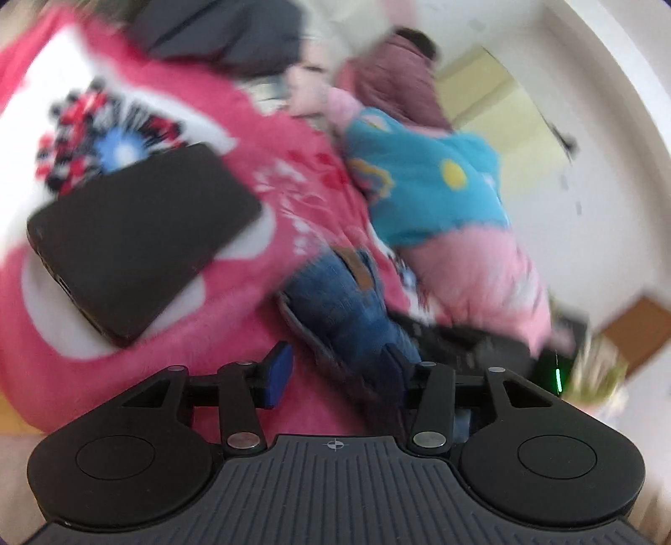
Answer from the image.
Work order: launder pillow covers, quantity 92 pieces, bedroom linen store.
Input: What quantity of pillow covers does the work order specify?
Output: 92 pieces
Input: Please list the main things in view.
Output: Gripper, blue denim item, flat dark object, pink patterned fabric, pillows
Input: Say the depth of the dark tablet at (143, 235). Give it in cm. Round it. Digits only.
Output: 13
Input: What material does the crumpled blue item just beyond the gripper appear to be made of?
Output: Denim fabric
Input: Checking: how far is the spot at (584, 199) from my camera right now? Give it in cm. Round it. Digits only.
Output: 209
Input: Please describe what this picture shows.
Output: A black two-jawed gripper is positioned above a piece of bunched blue denim on a pink and white patterned fabric, with a flat dark object nearby and pillows and other fabric items in the blurred background.
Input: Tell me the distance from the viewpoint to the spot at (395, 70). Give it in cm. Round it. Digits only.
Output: 84
